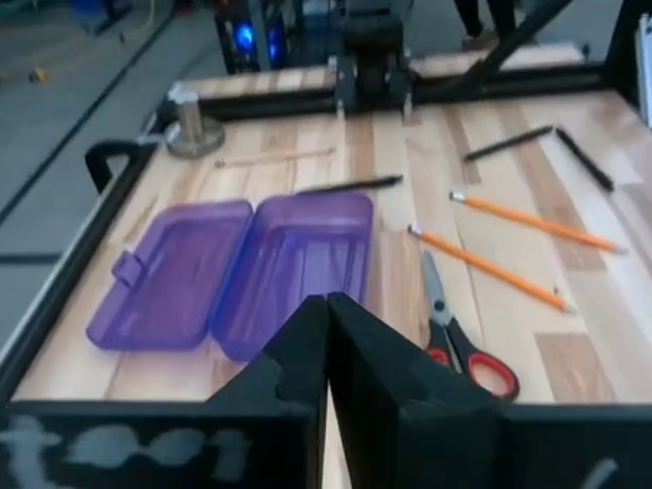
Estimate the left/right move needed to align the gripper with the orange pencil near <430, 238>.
Right: 5.8 inches.
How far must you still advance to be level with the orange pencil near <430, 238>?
15.4 inches.
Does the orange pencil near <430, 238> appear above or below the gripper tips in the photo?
Above.
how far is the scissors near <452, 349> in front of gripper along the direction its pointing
10.2 inches.
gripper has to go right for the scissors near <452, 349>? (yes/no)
Yes.
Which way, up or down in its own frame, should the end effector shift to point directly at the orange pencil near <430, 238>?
Down.
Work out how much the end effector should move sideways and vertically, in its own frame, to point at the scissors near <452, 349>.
Right: 5.3 inches, down: 7.2 inches.
